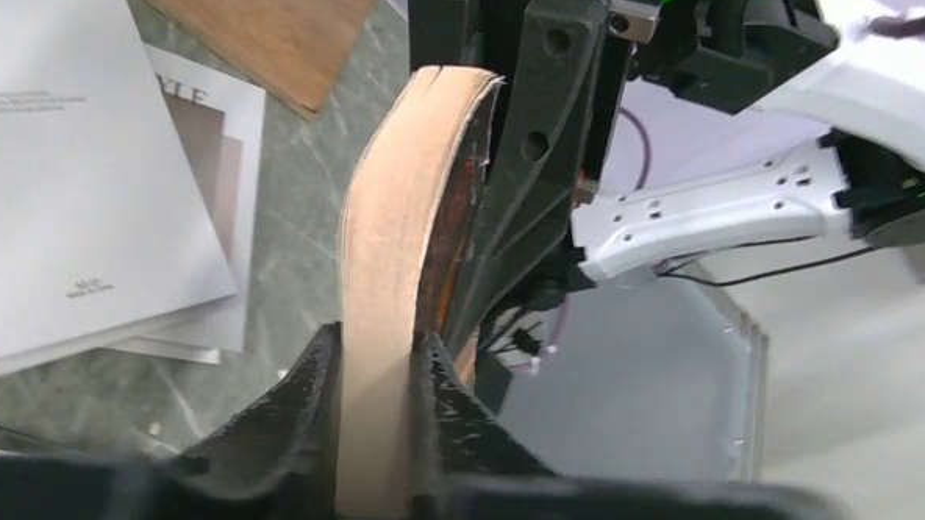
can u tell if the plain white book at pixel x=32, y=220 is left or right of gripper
left
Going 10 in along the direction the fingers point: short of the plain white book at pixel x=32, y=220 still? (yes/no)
No
